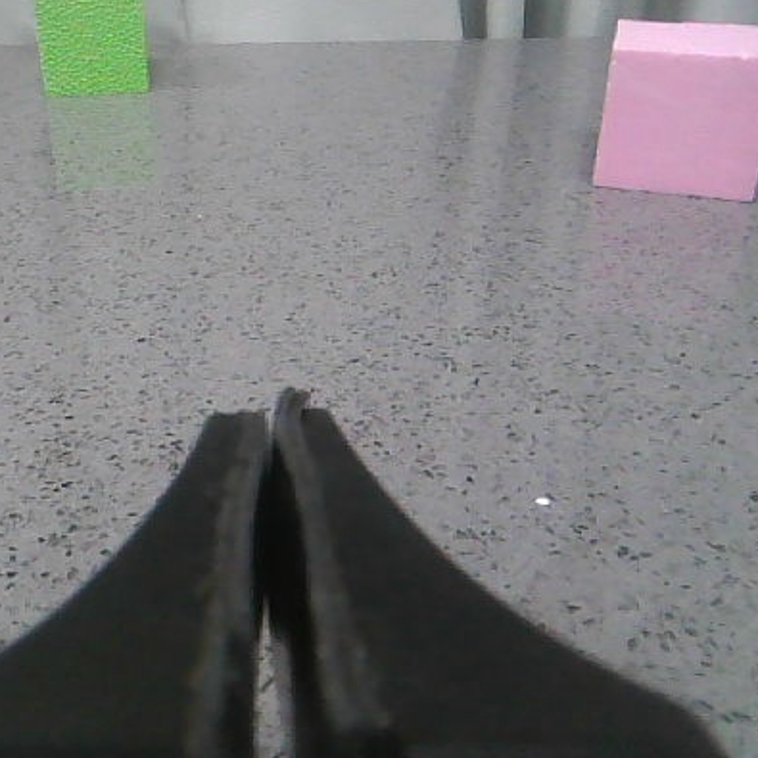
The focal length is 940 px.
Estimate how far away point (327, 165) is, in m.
0.44
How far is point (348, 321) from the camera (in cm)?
30.8
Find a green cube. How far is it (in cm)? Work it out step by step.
Pixel: (87, 14)
Edges: (39, 37), (145, 29)
Size in the image = sqrt((145 - 39)**2 + (37 - 29)**2) = 106 px
True size ~ 6.0 cm
Distance from the camera = focal length * true size / size in the image = 940 * 6.0 / 106 = 53.2 cm
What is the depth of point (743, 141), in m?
0.38
